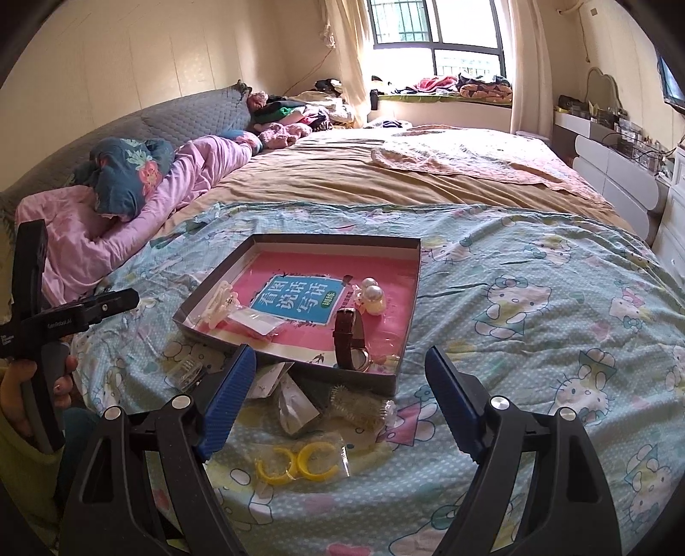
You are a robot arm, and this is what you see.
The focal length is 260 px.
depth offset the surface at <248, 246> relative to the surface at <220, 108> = -1119 millimetres
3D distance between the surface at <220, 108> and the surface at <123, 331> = 1970 millimetres
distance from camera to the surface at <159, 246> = 602 millimetres
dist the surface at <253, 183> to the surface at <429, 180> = 623 millimetres
